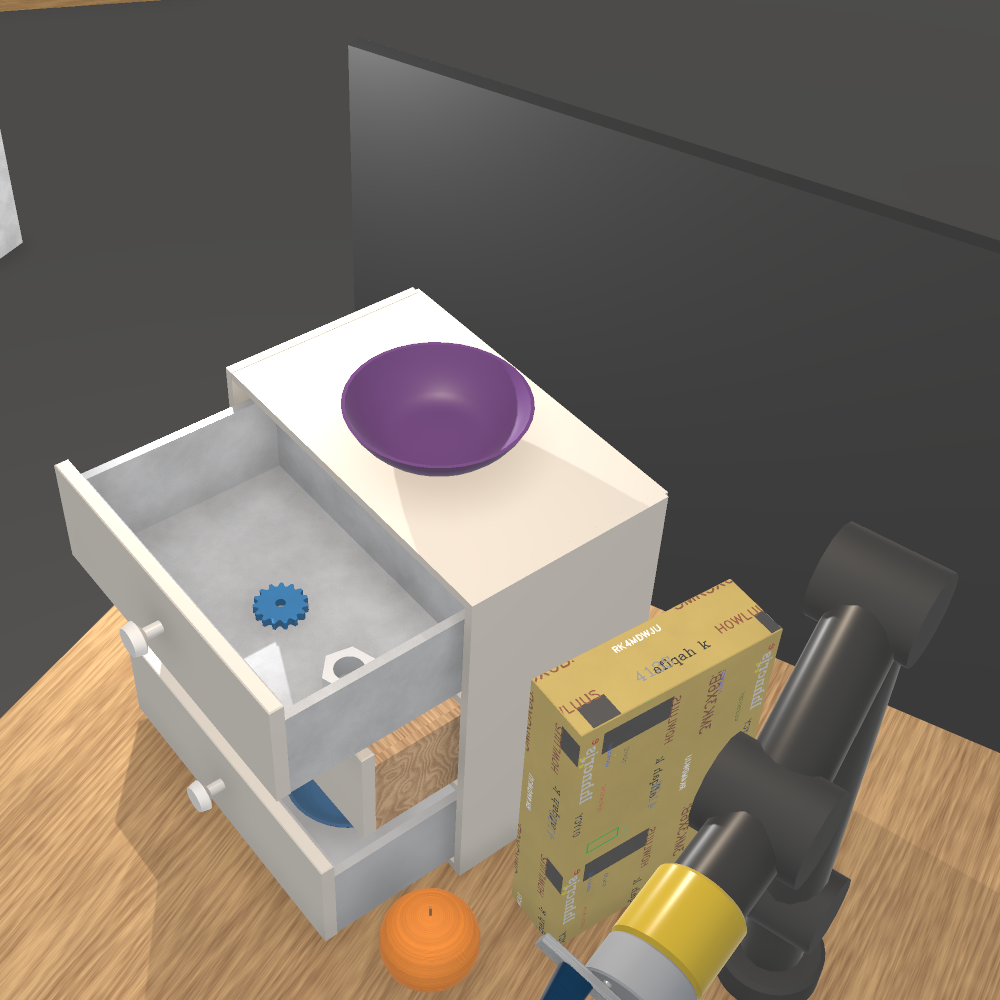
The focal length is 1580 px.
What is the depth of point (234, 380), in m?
1.306
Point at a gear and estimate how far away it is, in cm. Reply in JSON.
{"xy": [280, 614], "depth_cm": 125.1}
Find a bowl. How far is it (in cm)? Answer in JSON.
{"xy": [437, 408], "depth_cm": 127.6}
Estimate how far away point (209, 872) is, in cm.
136.0
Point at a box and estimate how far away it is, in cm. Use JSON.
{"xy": [632, 753], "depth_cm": 118.3}
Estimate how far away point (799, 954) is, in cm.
127.0
